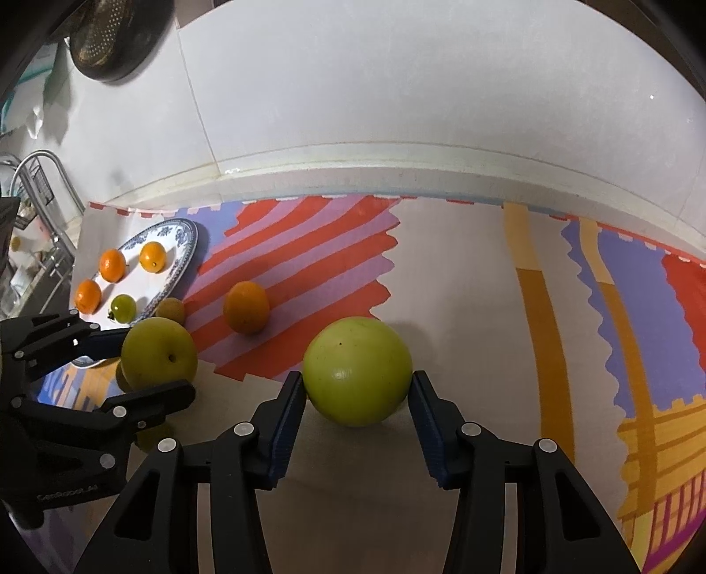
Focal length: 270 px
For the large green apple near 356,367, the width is 5 cm.
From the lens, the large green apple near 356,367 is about 10 cm away.
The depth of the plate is 26 cm.
